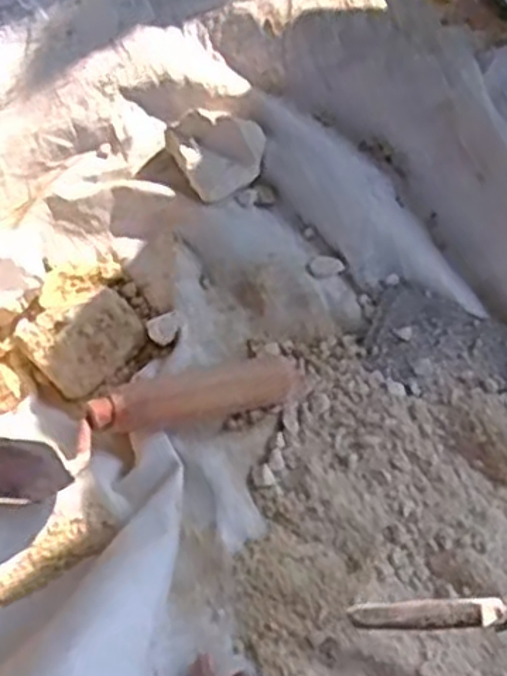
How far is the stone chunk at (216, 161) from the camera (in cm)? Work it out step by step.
Edges: (165, 145), (265, 145)
Actual size ~ 7.2 cm
Apparent size = 265 - 165 = 100 px
Focal length ~ 930 px
Depth = focal length * actual size / apparent size = 930 * 7.2 / 100 = 67.0 cm
